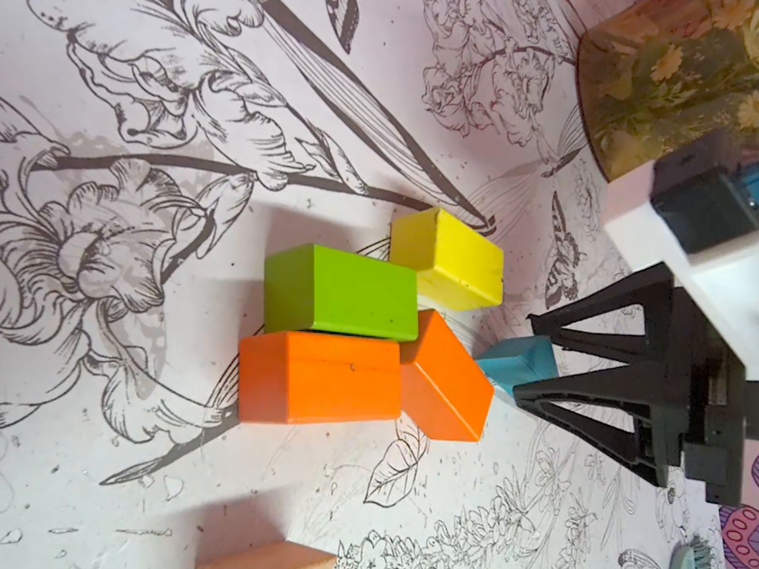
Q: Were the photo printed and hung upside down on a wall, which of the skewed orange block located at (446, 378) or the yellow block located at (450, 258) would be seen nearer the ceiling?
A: the skewed orange block
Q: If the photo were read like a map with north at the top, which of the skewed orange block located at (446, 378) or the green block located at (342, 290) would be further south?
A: the skewed orange block
